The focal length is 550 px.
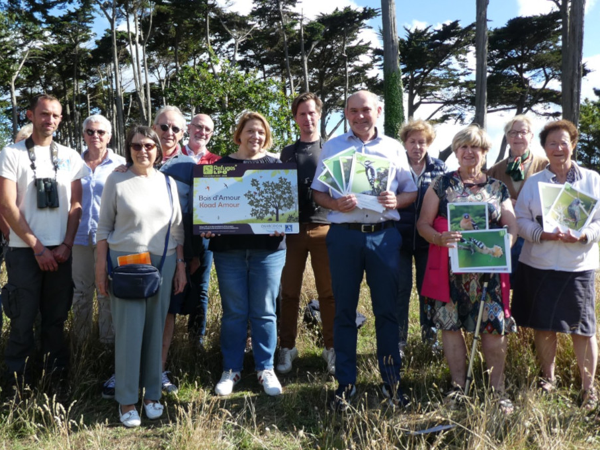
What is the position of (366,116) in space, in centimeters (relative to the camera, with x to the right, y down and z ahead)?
(52, -85, 435)

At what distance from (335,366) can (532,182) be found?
6.96 ft

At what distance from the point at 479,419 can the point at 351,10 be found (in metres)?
32.9

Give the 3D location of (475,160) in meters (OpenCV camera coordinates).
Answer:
(1.29, -0.47, 4.11)

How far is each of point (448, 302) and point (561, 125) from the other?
63.8 inches

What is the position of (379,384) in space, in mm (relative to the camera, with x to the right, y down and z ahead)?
(664, 1342, 4666)

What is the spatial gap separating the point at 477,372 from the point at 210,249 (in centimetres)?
248

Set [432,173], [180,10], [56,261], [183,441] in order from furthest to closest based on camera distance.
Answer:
[180,10] > [432,173] > [56,261] > [183,441]

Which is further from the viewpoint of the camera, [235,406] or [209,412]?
[235,406]

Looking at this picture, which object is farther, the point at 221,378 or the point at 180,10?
the point at 180,10

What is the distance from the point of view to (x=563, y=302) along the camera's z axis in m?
4.11

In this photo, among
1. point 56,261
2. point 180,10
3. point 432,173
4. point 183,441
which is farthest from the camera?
point 180,10

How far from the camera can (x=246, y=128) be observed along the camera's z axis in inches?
183

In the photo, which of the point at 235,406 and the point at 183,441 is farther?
the point at 235,406

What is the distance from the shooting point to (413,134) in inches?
212

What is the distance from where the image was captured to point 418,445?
3.51 meters

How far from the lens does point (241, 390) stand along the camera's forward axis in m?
4.70

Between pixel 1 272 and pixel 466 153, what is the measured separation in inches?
239

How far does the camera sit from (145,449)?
363 cm

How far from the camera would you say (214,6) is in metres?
32.8

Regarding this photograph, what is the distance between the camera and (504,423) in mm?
3714

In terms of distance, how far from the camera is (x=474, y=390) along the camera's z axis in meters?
4.34

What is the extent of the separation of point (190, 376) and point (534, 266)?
298cm
